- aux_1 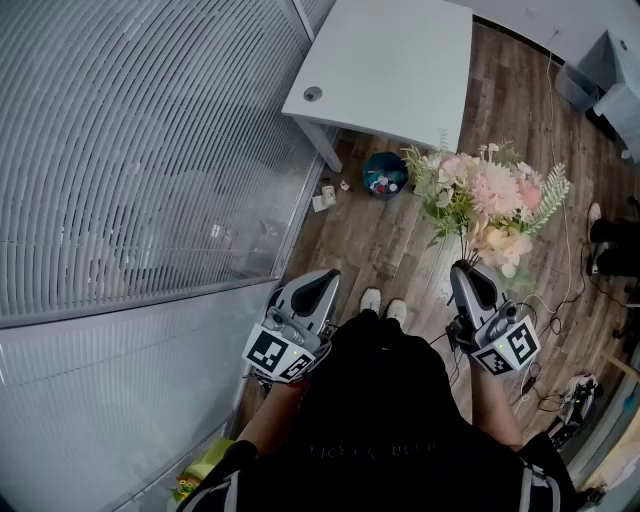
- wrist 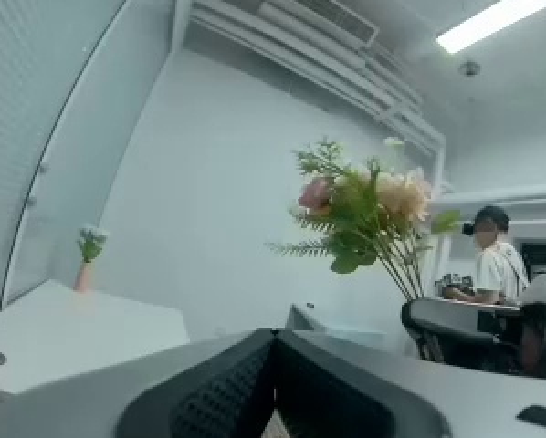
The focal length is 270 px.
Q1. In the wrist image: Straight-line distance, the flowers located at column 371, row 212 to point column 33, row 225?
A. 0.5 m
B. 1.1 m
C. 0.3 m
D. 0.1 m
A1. B.

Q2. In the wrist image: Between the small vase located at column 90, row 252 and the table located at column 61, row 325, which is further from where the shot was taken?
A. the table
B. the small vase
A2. B.

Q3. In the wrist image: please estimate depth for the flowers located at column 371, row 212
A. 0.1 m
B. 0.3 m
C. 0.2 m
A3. B.

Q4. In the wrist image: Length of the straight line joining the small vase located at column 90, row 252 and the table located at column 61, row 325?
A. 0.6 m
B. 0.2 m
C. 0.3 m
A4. C.

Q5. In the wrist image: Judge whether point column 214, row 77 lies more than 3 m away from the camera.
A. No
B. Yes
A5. A.

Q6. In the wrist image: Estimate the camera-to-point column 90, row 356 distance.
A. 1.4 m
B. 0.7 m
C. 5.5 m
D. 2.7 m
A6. B.

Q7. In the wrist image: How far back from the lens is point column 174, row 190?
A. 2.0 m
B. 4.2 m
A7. A.

